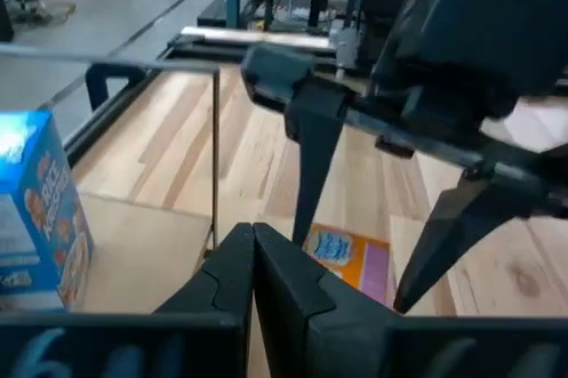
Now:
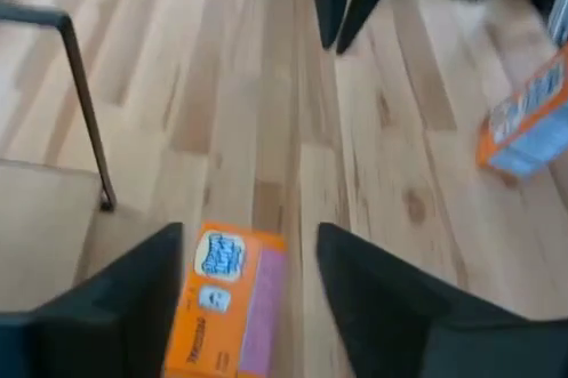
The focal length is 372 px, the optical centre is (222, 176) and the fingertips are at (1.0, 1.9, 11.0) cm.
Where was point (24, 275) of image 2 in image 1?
[143, 287]
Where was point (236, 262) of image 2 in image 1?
[344, 252]
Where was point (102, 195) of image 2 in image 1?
[208, 240]
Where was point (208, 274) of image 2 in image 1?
[320, 258]
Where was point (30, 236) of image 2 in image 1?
[150, 258]
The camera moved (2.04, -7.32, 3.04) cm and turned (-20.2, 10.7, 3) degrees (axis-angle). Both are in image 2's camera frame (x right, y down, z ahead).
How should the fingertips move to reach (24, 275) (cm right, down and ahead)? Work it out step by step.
Same point in image 1: (143, 287)
Lens distortion: small
With the camera's turn undone = (143, 287) rotated by (20.2, -10.7, -3) degrees = (74, 161)
Disparity in y = 161 - 275 = -114 px
Pixels from centre = 161 - 176 = -15 px
Depth = (focal length * move down - pixels from centre * move ahead) / disparity = (372 * (-7.32) - (-15) * 3.04) / (-114) = (-2723.04 - (-45.6)) / (-114) = -2677.44 / (-114) = 23.5 cm
Right of the camera: about -12.7 cm
Down from the camera: about 6.3 cm
From the fingertips = (right, down, depth) - fingertips = (-12.7, 6.3, 23.5) - (1.0, 1.9, 11.0) = (-13.7, 4.4, 12.5) cm
If I closed now, would that point be between the fingertips? no
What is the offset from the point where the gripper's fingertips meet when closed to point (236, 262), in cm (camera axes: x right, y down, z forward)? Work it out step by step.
Same point in image 1: (344, 252)
Lens distortion: small
With the camera's turn undone = (344, 252) rotated by (20.2, -10.7, -3) degrees = (270, 114)
Disparity in y = 114 - 262 = -148 px
Pixels from centre = 114 - 176 = -62 px
Depth = (focal length * move down - pixels from centre * move ahead) / disparity = (372 * (-7.32) - (-62) * 3.04) / (-148) = (-2723.04 - (-188.48)) / (-148) = -2534.56 / (-148) = 17.1 cm
Right of the camera = (x - centre x) * depth / focal length = (236 - 222) * 17.1 / 372 = 0.6 cm
Down from the camera = (y - centre y) * depth / focal length = (262 - 176) * 17.1 / 372 = 4.0 cm
From the fingertips = (right, down, depth) - fingertips = (0.6, 4.0, 17.1) - (1.0, 1.9, 11.0) = (-0.4, 2.1, 6.1) cm
If I closed now, would that point be between the fingertips? no
